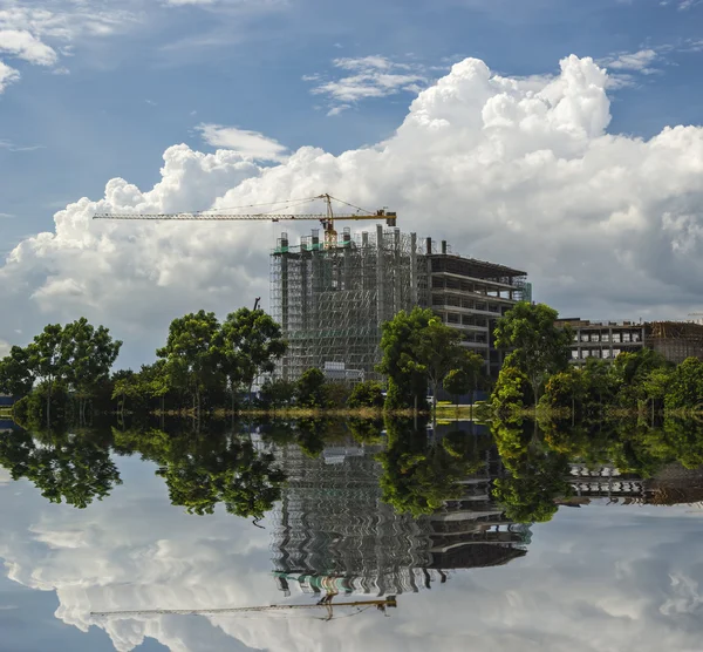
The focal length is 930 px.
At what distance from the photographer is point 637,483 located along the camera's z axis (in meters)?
26.3

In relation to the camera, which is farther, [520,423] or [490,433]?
[520,423]

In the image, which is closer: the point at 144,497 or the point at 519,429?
the point at 144,497

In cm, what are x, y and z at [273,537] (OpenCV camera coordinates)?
(-145, 393, 1727)

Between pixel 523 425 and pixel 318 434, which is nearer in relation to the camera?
pixel 318 434

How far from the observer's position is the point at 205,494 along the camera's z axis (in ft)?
80.2

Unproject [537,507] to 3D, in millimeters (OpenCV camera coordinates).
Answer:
(4184, 4078, 20938)

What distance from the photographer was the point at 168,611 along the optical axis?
1229cm

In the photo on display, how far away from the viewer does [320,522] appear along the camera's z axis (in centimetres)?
1875

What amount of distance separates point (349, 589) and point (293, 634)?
74.6 inches

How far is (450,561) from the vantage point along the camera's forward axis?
14680 millimetres

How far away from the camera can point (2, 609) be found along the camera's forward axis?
12641 millimetres

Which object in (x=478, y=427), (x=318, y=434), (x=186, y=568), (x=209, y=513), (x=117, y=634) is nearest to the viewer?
(x=117, y=634)

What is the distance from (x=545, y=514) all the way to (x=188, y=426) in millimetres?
62584

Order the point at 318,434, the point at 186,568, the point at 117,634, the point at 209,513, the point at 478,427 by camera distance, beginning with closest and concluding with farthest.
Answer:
the point at 117,634 < the point at 186,568 < the point at 209,513 < the point at 318,434 < the point at 478,427

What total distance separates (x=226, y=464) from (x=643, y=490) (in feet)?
50.7

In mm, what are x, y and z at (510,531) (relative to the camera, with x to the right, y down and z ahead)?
(2982, 3862, 17453)

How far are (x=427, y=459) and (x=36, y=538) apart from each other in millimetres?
19821

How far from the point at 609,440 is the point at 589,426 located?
23399 millimetres

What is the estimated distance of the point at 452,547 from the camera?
1579cm

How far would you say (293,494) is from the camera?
78.6ft

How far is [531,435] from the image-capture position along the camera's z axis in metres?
55.5

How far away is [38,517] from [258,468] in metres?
11.9
